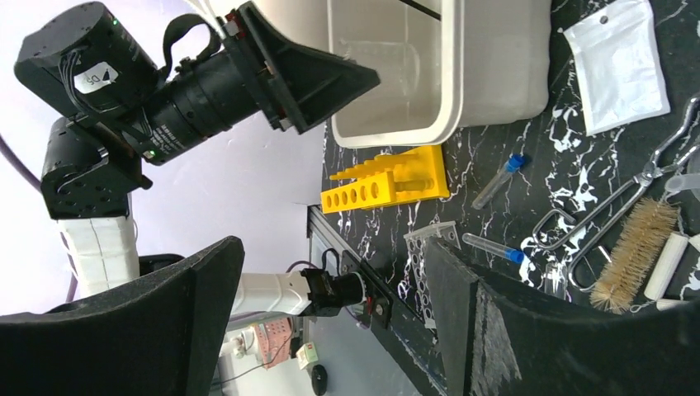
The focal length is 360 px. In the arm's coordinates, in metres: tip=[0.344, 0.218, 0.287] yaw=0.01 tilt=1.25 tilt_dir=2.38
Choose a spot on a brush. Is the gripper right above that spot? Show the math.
Brush: pixel (650, 222)
Spot straight below the gripper: (658, 202)
Gap right in the image ≈ -0.001 m
Gap up in the image ≈ -0.014 m
Image right, in the arm's axes = (cos(yaw), sin(yaw)) = (cos(0.01), sin(0.01)) = (1.000, 0.010)
Image up, in the arm's axes = (-sin(yaw), cos(yaw)) = (-0.010, 1.000)
Move = gap right × image right + gap up × image up = -0.001 × (1.000, 0.010) + (-0.014) × (-0.010, 1.000) = (-0.001, -0.014) m
Goal = tip + move = (0.344, 0.218) + (-0.001, -0.014) = (0.343, 0.204) m
Length of the move = √((-0.001)² + (-0.014)²) = 0.014 m
Lined up (within 0.02 m)? 0.014 < 0.02, so yes
